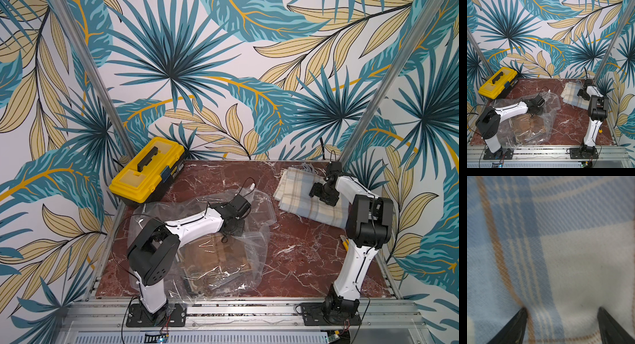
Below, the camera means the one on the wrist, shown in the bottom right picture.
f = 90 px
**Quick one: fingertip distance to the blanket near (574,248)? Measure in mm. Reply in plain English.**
The separation between the fingertips and the blanket near (574,248) measures 63 mm.

